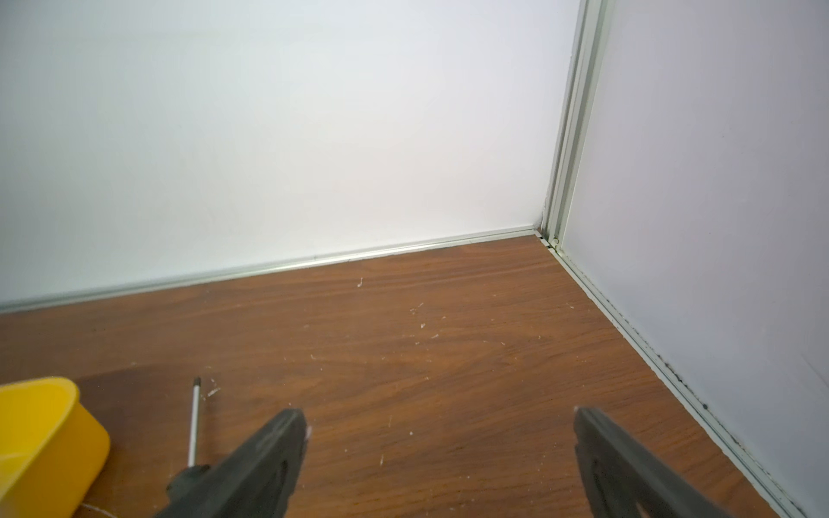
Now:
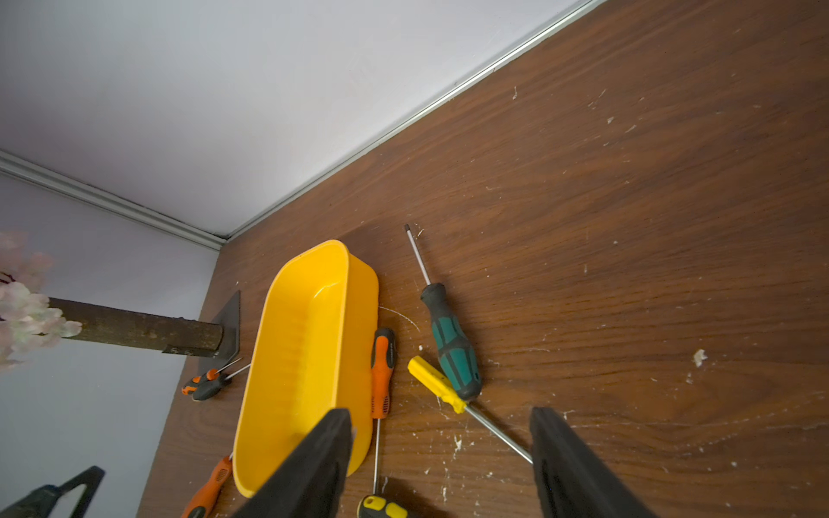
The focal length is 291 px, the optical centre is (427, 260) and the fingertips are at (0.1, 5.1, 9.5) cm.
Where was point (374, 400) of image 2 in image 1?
out of view
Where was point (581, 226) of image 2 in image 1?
[386, 412]
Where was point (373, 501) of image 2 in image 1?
out of view
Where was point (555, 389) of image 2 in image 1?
out of view
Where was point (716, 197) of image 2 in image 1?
[481, 404]
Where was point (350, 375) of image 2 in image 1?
out of view
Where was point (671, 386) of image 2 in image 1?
out of view
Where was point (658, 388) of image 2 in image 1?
out of view
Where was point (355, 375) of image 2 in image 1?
out of view
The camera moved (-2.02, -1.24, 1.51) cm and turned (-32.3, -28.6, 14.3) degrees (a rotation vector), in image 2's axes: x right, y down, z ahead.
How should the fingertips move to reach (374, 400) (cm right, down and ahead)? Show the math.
Same point in image 1: out of view, so can't triangulate
Estimated depth ≈ 30.1 cm
Right of the camera ≈ -5.5 cm
Down from the camera ≈ 13.6 cm
From the fingertips = (right, down, depth) - fingertips = (-5.5, 13.6, 30.1) - (0.1, 5.1, 9.5) = (-5.6, 8.5, 20.6) cm
Is that point where the fingertips would close? no
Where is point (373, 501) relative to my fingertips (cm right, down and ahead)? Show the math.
Same point in image 1: out of view, so can't triangulate
Estimated depth ≈ 25.9 cm
Right of the camera ≈ -4.9 cm
Down from the camera ≈ 20.1 cm
From the fingertips = (right, down, depth) - fingertips = (-4.9, 20.1, 25.9) - (0.1, 5.1, 9.5) = (-5.0, 15.0, 16.4) cm
Is that point where the fingertips would close? no
